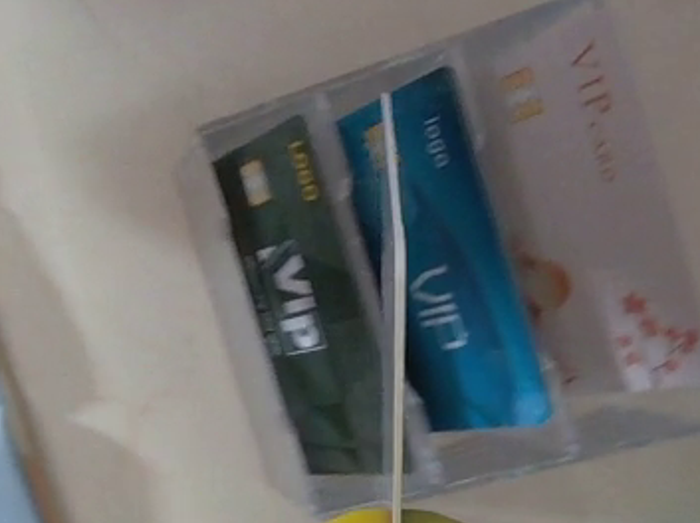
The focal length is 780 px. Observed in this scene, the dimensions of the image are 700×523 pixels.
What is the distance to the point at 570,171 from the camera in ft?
0.58

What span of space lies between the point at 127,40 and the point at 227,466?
132 millimetres

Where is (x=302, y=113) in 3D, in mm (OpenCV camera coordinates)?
(-11, -36, 190)

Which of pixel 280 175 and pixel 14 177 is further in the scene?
pixel 14 177

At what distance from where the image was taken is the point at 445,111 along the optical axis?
179mm

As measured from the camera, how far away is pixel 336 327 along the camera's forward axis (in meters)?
0.20

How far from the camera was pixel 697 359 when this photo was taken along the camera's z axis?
165mm

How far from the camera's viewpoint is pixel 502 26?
18.1cm

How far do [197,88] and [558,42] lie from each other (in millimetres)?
112

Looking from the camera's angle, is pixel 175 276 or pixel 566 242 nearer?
pixel 566 242

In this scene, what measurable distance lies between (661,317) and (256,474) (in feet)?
0.43

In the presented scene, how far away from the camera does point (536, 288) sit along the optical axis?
0.19 m

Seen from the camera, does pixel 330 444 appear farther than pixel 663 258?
Yes

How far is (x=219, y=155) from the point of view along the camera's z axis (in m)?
0.21

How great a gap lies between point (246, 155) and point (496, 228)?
0.07 m

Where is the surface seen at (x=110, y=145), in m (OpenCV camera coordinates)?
(-0.072, -0.035, 0.239)

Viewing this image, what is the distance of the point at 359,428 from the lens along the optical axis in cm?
19.9

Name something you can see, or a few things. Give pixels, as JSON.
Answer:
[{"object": "thin pale credit card", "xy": [393, 294]}]
